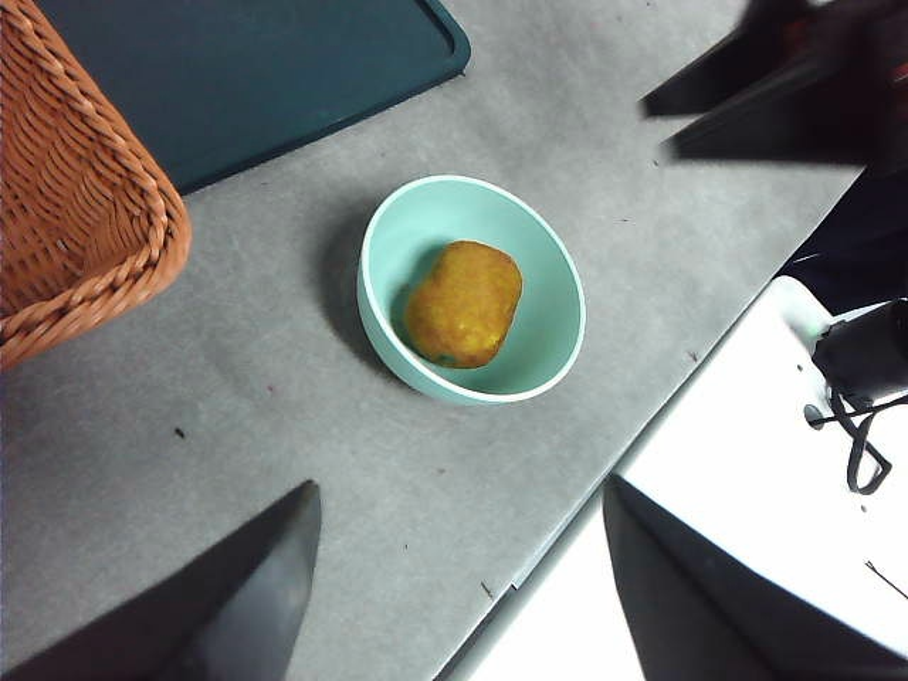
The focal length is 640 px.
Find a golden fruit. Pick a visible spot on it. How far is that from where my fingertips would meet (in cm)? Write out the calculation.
Where the fingertips would meet: pixel (469, 496), depth ≈ 12.3 cm
Golden fruit: pixel (464, 301), depth ≈ 31.4 cm
Forward = object depth − fingertip depth = 31.4 − 12.3 = 19.1 cm
Right of the fingertips ≈ -0.1 cm
Down from the fingertips ≈ -4.9 cm
Straight-line distance = √(forward² + right² + down²) = √(19.1² + (-0.1)² + (-4.9)²) = 19.7 cm
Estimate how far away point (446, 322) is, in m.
0.310
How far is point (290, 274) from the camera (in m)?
0.329
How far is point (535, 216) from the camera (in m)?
0.345
